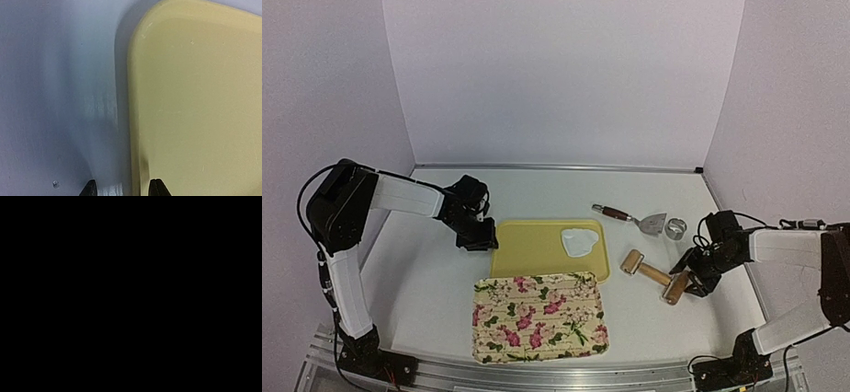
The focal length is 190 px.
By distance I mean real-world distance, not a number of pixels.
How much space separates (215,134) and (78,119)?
0.092m

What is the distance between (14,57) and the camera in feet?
0.252

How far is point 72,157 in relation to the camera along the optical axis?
9.3cm

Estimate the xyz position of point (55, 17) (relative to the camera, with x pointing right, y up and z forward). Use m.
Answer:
(-0.036, 0.039, 0.080)

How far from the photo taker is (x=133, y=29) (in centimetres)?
9.4

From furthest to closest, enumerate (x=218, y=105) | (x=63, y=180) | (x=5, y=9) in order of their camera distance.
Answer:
(x=218, y=105), (x=63, y=180), (x=5, y=9)

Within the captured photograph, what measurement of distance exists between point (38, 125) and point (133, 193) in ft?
0.230

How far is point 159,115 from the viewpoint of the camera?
0.345 ft

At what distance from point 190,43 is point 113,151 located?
3.03 inches

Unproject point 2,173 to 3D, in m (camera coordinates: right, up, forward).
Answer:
(-0.069, -0.042, 0.081)

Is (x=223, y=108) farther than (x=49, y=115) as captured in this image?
Yes

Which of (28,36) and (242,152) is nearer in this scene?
(28,36)

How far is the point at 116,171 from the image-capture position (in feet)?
0.337

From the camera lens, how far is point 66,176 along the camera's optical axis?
0.094 meters

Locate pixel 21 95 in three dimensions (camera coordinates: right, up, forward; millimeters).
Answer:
(-52, 1, 81)

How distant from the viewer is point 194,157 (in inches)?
4.66

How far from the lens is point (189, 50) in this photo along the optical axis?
10.7cm

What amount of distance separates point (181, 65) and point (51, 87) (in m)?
0.071

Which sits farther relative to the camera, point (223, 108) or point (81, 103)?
point (223, 108)

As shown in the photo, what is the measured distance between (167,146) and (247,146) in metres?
0.084

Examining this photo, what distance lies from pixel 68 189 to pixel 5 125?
0.050 metres

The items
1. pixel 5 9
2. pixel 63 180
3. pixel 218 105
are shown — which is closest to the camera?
pixel 5 9

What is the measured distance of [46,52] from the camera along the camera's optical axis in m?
0.082
